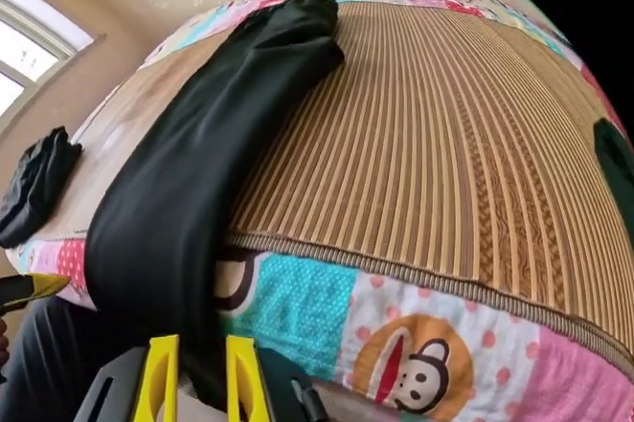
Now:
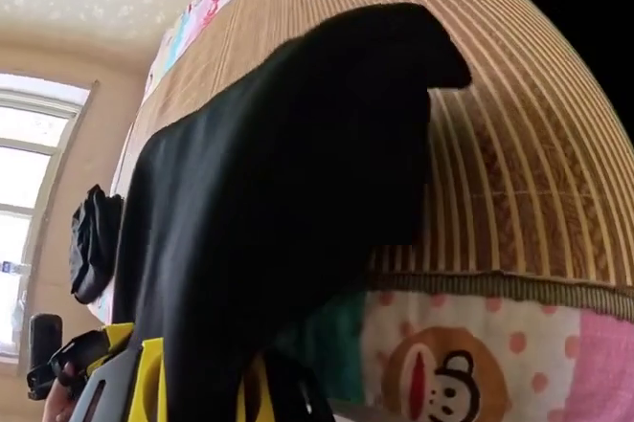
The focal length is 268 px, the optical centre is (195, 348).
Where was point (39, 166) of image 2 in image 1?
[10, 94]
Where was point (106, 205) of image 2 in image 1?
[65, 150]
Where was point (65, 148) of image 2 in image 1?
[42, 86]
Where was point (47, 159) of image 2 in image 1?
[20, 90]
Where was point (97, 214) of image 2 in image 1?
[52, 155]
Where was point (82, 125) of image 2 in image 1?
[70, 69]
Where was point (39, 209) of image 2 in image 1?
out of view
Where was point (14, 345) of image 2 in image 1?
out of view
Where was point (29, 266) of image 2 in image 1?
out of view
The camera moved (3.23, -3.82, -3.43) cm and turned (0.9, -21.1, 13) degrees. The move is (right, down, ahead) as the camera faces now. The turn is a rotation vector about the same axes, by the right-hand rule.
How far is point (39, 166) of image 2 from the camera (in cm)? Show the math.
Match in image 1: (10, 94)
Lens distortion: too large to triangulate
Depth ≈ 143.8 cm
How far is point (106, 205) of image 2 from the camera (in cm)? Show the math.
Match in image 1: (65, 150)
Lens distortion: too large to triangulate
Depth ≈ 78.6 cm
